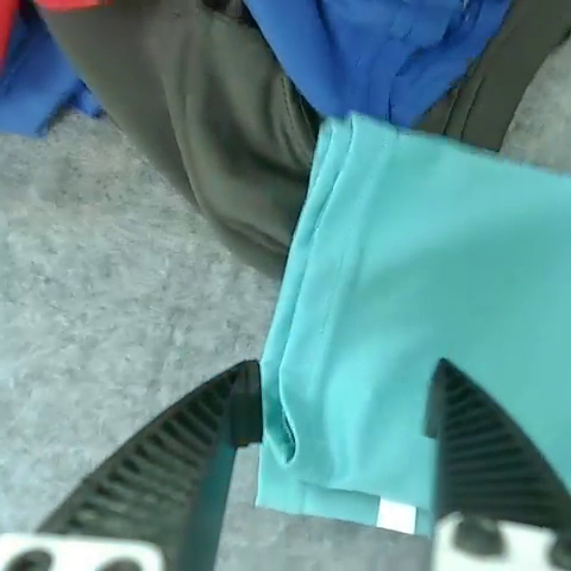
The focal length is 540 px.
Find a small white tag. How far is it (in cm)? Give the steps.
Position in the image: (396, 516)
Edges: (379, 512), (414, 520)
Apparent size = sqrt((414 - 379)^2 + (520 - 512)^2) = 36 px
True size ≈ 1.3 cm
Distance = focal length * true size / apparent size = 540 * 1.3 / 36 = 19.5 cm
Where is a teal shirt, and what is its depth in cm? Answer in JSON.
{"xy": [439, 249], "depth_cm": 17.7}
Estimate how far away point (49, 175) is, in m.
0.184
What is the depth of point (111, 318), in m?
0.193
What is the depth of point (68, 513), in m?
0.083
